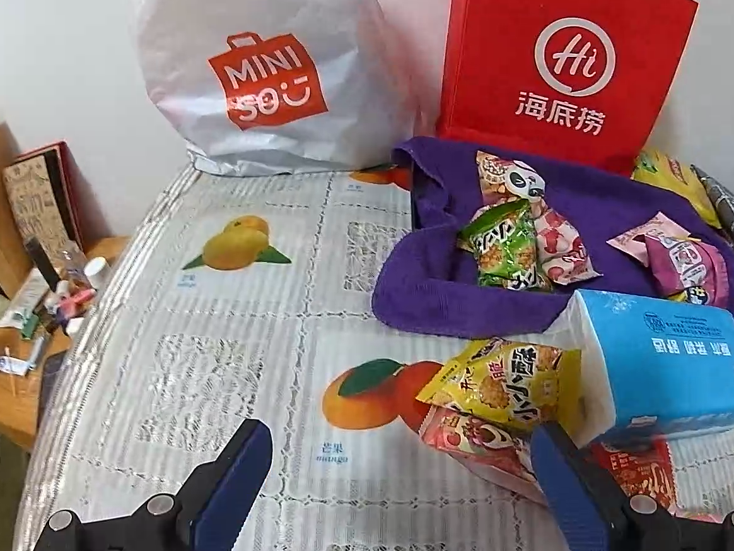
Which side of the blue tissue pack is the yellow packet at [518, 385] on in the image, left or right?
Left
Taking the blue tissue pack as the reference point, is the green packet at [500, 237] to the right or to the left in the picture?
Left
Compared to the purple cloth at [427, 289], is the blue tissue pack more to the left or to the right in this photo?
Right
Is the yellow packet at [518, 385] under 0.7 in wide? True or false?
False
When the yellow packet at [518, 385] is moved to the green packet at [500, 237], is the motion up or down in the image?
Up
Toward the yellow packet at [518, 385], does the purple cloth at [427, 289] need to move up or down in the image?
Down
